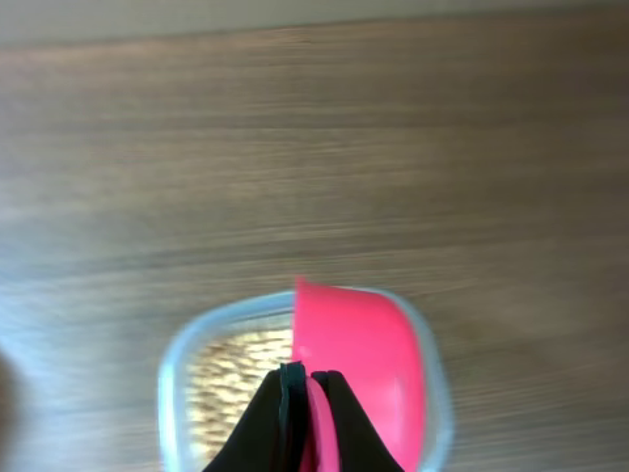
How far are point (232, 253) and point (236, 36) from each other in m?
0.231

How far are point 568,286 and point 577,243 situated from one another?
4.2 cm

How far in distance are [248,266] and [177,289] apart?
5.7 cm

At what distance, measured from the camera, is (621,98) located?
0.434 metres

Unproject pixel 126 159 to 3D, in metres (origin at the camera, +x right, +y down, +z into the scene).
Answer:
(-0.164, -0.067, 0.366)

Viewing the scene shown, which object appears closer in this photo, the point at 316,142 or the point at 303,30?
the point at 316,142

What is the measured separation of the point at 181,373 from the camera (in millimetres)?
248

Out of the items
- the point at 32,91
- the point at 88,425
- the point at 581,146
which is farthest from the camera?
the point at 581,146

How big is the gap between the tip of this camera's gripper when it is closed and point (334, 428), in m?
0.028

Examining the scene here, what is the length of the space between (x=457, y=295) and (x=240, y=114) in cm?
24.9

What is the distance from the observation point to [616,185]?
39.5 centimetres

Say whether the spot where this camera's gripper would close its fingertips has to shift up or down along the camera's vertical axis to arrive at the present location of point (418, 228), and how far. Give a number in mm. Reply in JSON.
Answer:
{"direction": "up", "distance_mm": 41}

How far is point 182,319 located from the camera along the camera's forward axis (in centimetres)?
32.2

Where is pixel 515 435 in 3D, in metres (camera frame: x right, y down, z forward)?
(0.147, 0.146, 0.311)

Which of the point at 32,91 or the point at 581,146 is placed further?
the point at 581,146

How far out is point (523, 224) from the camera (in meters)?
0.373

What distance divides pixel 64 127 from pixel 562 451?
48.0 cm

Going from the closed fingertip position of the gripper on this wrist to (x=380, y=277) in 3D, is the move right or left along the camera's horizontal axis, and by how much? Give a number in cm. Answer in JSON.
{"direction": "right", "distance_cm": 5.5}

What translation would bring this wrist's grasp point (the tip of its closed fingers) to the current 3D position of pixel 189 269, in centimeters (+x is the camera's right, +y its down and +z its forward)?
(-9.7, -0.8, 24.1)

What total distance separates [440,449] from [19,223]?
13.83 inches

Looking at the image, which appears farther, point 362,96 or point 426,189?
point 362,96

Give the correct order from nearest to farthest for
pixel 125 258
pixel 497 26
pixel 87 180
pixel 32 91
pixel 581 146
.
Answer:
pixel 125 258 → pixel 87 180 → pixel 32 91 → pixel 581 146 → pixel 497 26

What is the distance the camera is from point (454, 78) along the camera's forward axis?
42.7cm

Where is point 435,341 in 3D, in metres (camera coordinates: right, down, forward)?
(0.094, 0.082, 0.330)

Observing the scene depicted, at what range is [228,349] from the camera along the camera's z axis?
0.273 metres

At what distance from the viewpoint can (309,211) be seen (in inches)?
14.25

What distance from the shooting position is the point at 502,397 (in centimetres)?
32.0
